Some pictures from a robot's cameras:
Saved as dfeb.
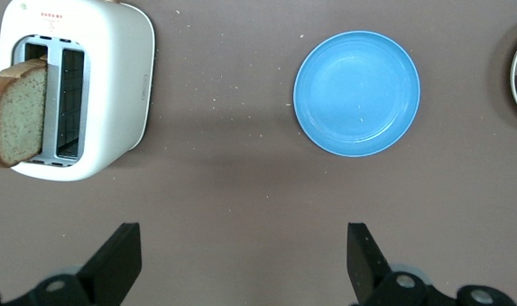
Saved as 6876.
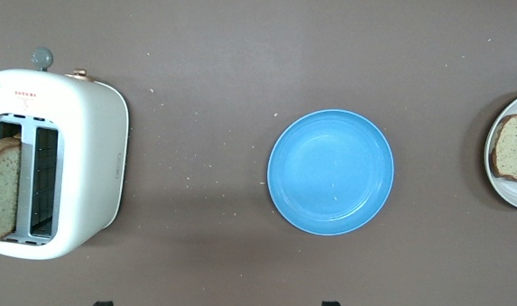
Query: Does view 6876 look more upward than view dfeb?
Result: yes
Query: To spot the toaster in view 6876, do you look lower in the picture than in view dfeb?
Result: yes
